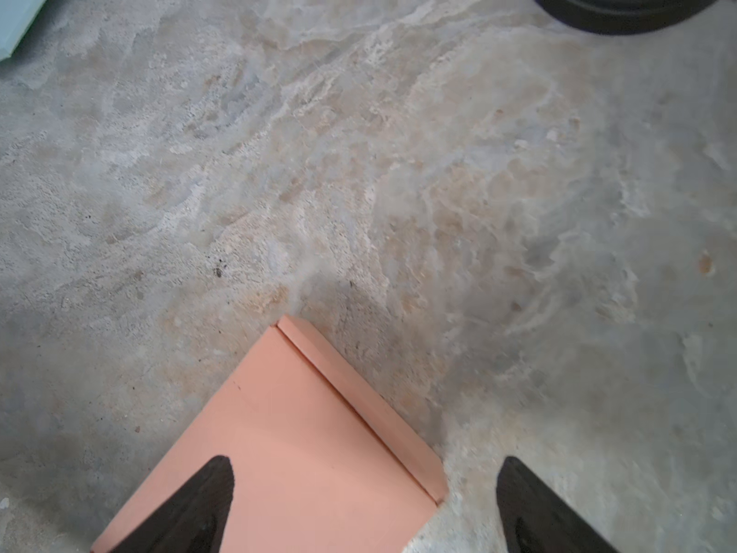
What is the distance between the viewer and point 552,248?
169 millimetres

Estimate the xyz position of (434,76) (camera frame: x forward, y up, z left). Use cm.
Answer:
(19.5, 11.1, -3.9)

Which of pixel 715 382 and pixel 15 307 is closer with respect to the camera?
pixel 715 382

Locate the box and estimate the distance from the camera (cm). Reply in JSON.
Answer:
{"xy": [295, 445], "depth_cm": 13.5}

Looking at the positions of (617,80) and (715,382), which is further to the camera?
(617,80)

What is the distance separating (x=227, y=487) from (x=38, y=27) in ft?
1.238

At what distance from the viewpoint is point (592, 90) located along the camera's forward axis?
0.179 meters

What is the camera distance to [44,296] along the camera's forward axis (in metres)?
0.220

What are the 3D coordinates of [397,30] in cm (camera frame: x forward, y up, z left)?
(20.4, 14.2, -1.7)

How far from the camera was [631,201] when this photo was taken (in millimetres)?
167

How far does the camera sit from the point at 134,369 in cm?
19.9

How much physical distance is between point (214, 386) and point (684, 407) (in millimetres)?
250

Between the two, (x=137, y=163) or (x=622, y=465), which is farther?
(x=137, y=163)

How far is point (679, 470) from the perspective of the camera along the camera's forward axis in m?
0.145

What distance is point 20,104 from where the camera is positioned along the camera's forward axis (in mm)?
250

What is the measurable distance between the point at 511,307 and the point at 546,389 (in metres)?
0.042

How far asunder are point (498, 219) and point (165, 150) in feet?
0.742

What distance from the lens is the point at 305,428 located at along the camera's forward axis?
0.135m
